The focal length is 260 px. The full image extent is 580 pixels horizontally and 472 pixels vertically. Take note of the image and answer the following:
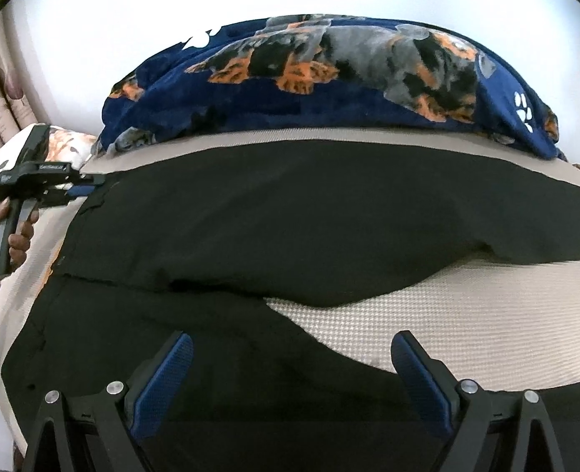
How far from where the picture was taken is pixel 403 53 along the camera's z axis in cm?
23.5

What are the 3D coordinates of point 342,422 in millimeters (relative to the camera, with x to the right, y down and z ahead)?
(28, 97, 107)

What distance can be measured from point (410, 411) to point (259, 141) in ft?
1.068

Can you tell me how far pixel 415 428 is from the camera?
0.097m

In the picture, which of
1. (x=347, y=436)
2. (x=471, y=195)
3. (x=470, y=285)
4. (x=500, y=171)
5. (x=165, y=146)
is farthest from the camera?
(x=165, y=146)

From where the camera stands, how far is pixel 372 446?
94 millimetres

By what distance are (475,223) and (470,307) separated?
70 millimetres

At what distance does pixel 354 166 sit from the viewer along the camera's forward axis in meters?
0.234

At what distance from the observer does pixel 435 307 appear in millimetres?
151

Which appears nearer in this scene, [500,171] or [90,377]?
[90,377]

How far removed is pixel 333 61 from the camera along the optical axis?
0.865ft

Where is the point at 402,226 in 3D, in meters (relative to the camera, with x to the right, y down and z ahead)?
(0.085, -0.009, 0.182)

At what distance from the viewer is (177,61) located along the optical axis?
0.365m

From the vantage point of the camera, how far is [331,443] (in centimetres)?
9.9

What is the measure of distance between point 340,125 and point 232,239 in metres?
0.225

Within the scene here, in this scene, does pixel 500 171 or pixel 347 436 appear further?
pixel 500 171

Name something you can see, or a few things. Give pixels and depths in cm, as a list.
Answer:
- navy dog-print blanket (335, 82): 27.6 cm
- beige bed (481, 312): 14.1 cm

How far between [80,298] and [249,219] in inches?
6.99
